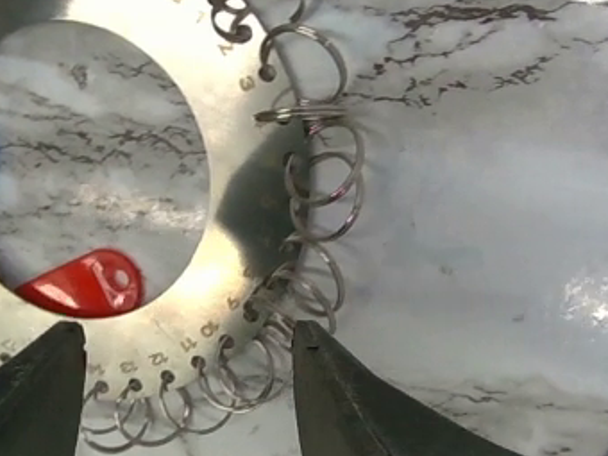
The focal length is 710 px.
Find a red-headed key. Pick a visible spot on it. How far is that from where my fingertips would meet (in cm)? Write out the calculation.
Where the fingertips would meet: pixel (185, 338), depth: about 14.9 cm
Red-headed key: pixel (99, 285), depth: about 21.3 cm
Forward = object depth - fingertip depth = 21.3 - 14.9 = 6.4 cm
Right of the fingertips: about -2.9 cm
Down from the fingertips: about -0.7 cm
Distance = sqrt(forward^2 + right^2 + down^2) = sqrt(6.4^2 + (-2.9)^2 + (-0.7)^2) = 7.1 cm
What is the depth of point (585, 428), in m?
0.177
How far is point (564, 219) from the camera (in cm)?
16.5
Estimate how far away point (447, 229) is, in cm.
17.5
